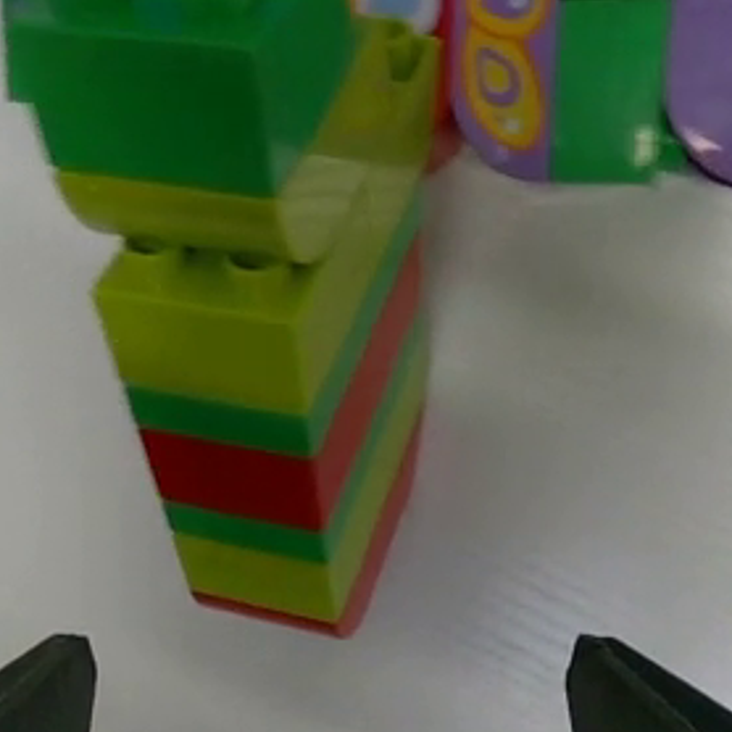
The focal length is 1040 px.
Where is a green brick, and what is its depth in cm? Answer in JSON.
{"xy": [180, 46], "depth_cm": 11.4}
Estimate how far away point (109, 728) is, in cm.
28.7
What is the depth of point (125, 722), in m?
0.285
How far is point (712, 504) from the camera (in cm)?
22.5
